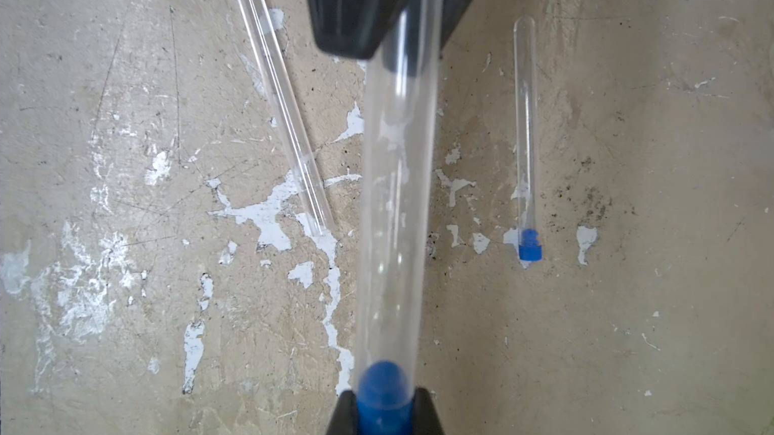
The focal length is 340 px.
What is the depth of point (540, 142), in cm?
25.6
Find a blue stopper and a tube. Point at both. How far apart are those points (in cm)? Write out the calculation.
Blue stopper: pixel (385, 389), depth ≈ 8.0 cm
Tube: pixel (267, 53), depth ≈ 19.8 cm
Difference in the image plane ≈ 14.3 cm
Depth difference = 19.8 − 8.0 = 11.8 cm
Straight-line distance = √(difference in the image plane² + depth difference²) = √(14.3² + 11.8²) = 18.5 cm
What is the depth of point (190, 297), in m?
0.200
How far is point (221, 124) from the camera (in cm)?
19.5
